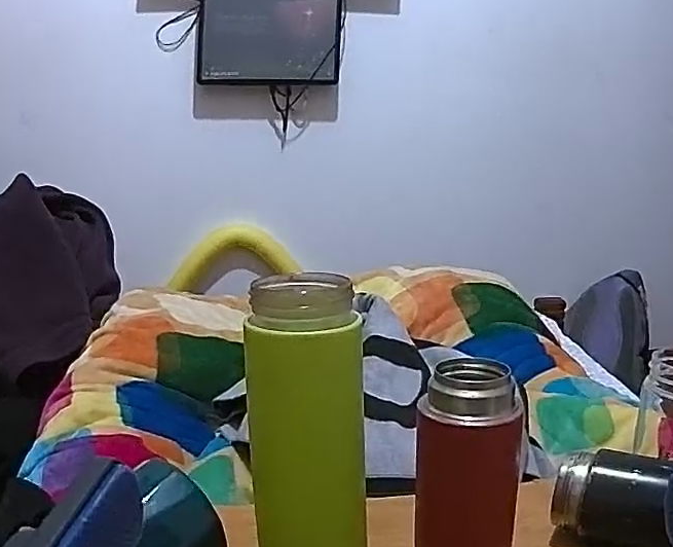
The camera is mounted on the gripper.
How far off is the spot at x=322, y=172 from whoever took this picture in m? Return JSON.
Answer: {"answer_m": 1.86}
Give me the range from the camera to the spot at x=621, y=296. Use m. Return JSON.
Answer: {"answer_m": 1.83}
Not the pixel distance, the real one: how far is the spot at x=446, y=78 from the spot at x=621, y=296 in m? Return JSON.
Answer: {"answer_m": 0.87}
What's the distance between the spot at x=515, y=253 and the spot at x=322, y=172 in m? Return JSON.
Answer: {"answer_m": 0.68}
Work out how far the spot at x=377, y=84 is from the camera's viewpoint. Use m. Return JSON.
Answer: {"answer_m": 1.81}
From where this photo was taken, how far away is the spot at x=446, y=78 in m? Return JSON.
Answer: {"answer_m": 1.83}
